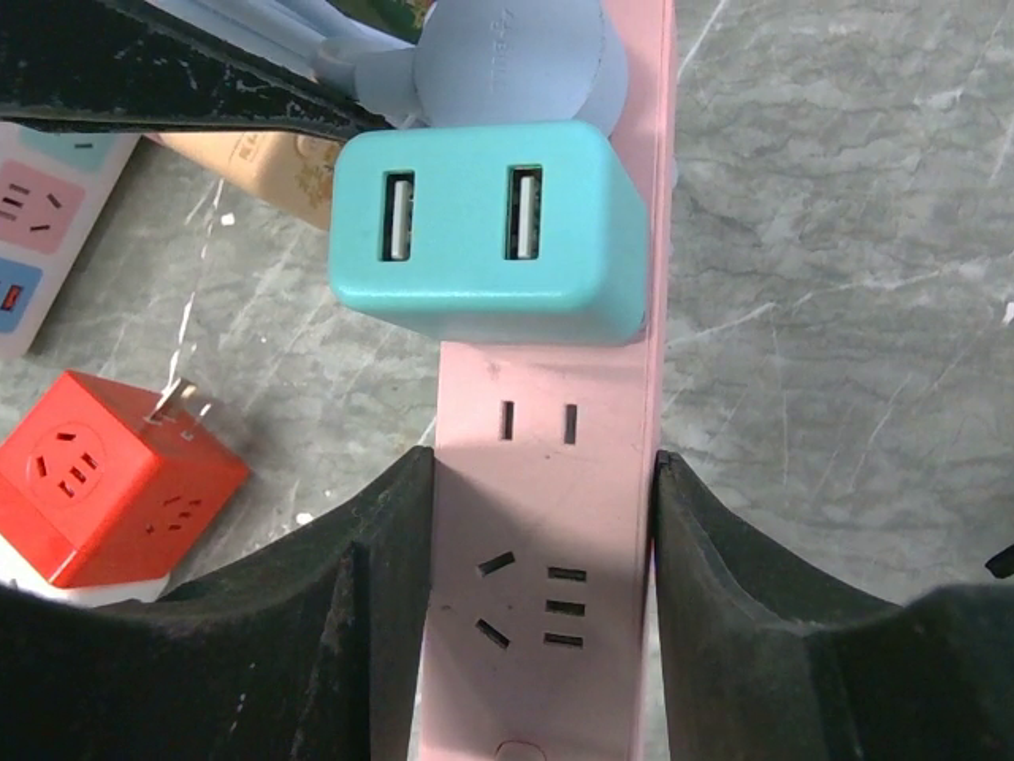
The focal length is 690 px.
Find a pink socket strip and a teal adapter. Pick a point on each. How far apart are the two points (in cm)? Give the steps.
Pink socket strip: at (548, 408), depth ≈ 13.2 cm
Teal adapter: at (488, 244), depth ≈ 9.0 cm
Offset across the image ≈ 2.4 cm
Depth offset = 13.2 - 9.0 = 4.2 cm
Straight-line distance = √(offset across the image² + depth offset²) = √(2.4² + 4.2²) = 4.8 cm
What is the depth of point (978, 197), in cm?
25.2
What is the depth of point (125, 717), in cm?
4.6
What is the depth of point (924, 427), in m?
0.250
